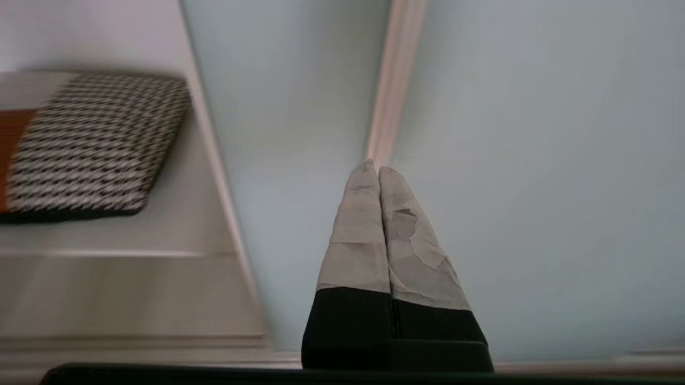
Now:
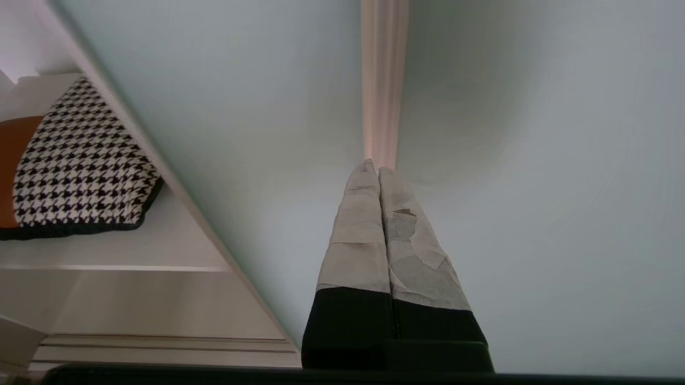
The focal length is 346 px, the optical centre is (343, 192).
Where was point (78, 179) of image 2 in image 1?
[78, 169]
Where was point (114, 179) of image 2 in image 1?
[116, 170]
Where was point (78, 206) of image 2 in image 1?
[78, 193]
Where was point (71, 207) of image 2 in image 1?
[70, 194]
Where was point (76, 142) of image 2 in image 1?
[75, 135]
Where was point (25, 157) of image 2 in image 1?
[20, 147]
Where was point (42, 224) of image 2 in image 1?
[37, 210]
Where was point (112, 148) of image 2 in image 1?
[114, 142]
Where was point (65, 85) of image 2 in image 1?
[58, 82]
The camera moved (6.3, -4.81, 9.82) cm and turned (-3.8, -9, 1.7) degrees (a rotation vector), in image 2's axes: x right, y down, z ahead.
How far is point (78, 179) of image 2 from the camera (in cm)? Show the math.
Match in image 1: (78, 169)
Lens distortion: small
With the camera's turn undone = (78, 169) rotated by (3.8, 9, -1.7) degrees = (154, 156)
Parallax in x = 154 - 78 = 76 px
Pixels from centre = 154 - 343 = -189 px
Depth = (focal length * move right - pixels from centre * move ahead) / parallax = (346 * 6.3 - (-189) * 9.82) / 76 = (2179.8 - (-1855.98)) / 76 = 4035.78 / 76 = 53.1 cm
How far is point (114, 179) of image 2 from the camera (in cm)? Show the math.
Match in image 1: (116, 170)
Lens distortion: small
With the camera's turn undone = (116, 170) rotated by (3.8, 9, -1.7) degrees = (185, 155)
Parallax in x = 185 - 114 = 71 px
Pixels from centre = 185 - 343 = -158 px
Depth = (focal length * move right - pixels from centre * move ahead) / parallax = (346 * 6.3 - (-158) * 9.82) / 71 = (2179.8 - (-1551.56)) / 71 = 3731.36 / 71 = 52.6 cm
